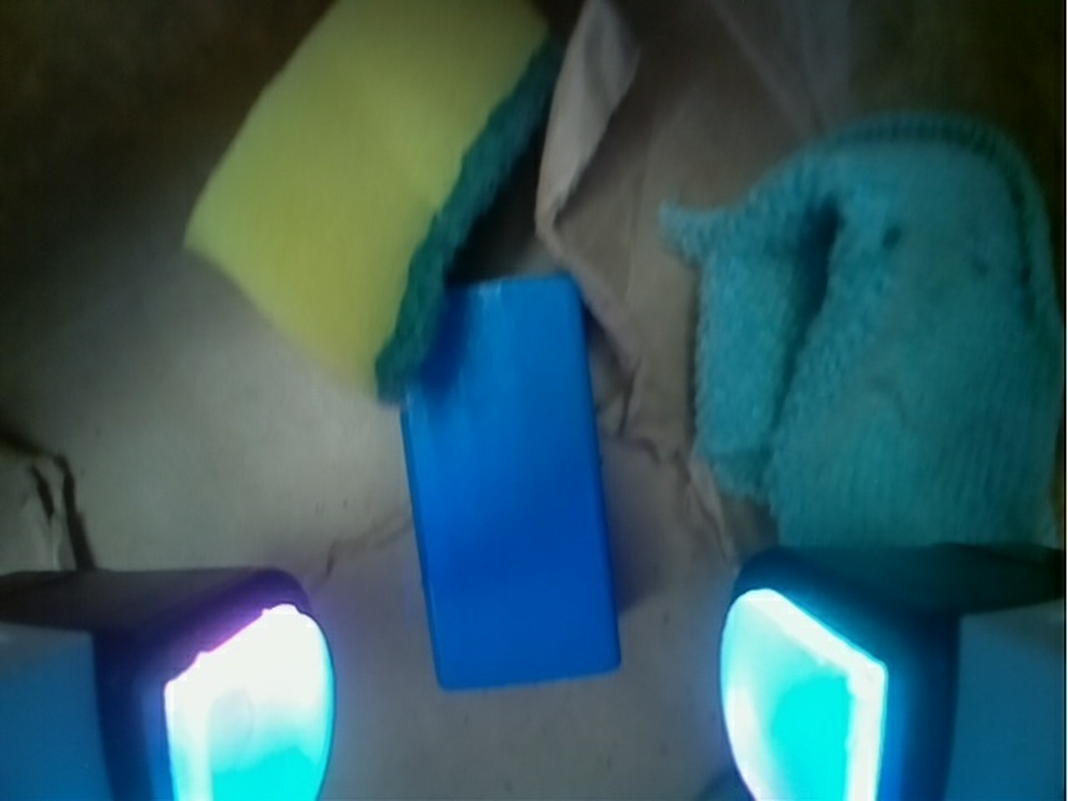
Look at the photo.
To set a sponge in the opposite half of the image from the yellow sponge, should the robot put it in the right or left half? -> right
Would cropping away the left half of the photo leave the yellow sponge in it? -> no
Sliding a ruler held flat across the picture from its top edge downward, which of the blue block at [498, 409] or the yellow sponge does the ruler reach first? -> the yellow sponge
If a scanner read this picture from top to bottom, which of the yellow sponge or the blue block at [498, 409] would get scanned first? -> the yellow sponge
